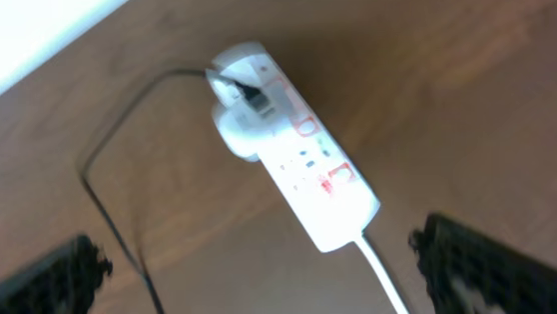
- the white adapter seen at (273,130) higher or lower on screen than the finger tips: Higher
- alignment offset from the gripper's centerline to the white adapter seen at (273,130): Right 2.1cm, down 4.2cm
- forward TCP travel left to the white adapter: 18.1cm
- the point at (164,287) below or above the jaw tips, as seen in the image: Below
